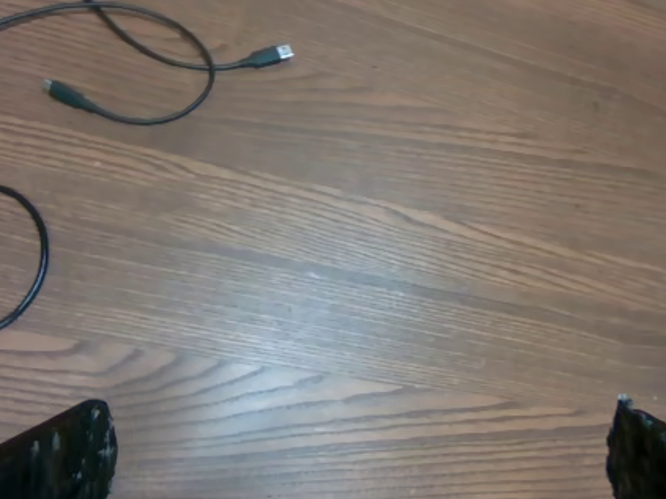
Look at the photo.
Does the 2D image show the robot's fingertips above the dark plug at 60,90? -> No
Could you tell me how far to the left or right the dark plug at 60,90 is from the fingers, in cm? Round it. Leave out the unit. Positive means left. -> 25
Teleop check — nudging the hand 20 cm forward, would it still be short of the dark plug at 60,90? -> Yes
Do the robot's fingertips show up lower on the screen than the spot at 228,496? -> No
